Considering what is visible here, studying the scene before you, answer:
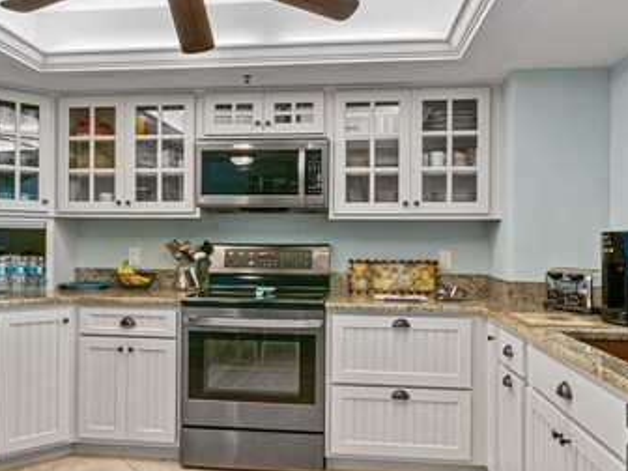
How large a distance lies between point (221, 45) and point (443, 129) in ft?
4.51

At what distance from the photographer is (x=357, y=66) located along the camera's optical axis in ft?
9.15

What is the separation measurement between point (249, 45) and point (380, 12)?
2.25 feet

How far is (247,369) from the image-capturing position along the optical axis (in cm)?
291

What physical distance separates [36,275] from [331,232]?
6.17 ft

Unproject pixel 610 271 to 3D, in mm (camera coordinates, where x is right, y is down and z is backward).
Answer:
(1214, 146, -2351)

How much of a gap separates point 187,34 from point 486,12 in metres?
1.15

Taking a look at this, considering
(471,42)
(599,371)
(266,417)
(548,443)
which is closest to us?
(599,371)

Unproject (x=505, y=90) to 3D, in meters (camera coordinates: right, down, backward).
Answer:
(1.07, -0.82, -3.14)

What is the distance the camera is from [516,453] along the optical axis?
2.36 meters

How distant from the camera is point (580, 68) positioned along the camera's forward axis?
293 cm

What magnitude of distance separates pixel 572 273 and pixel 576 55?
1.06m

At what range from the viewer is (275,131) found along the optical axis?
127 inches

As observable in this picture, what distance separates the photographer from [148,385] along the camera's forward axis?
2.94 meters

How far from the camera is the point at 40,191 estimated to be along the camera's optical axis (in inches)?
127

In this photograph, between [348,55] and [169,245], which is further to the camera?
[169,245]

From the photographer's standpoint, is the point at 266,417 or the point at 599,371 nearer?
the point at 599,371

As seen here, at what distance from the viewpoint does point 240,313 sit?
114 inches

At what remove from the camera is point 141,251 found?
3.60 metres

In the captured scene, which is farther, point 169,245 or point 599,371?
point 169,245

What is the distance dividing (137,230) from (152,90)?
37.0 inches

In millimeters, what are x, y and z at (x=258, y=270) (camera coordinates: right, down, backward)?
(-359, 215, -3451)

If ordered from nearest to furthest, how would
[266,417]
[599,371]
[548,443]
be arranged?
1. [599,371]
2. [548,443]
3. [266,417]
